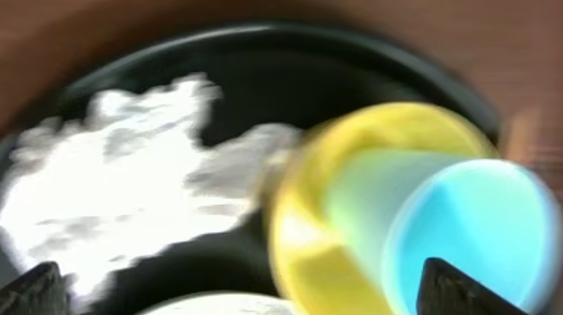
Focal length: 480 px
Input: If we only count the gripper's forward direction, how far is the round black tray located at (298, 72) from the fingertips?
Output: approx. 16.9 centimeters
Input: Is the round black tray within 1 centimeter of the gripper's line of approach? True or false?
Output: false
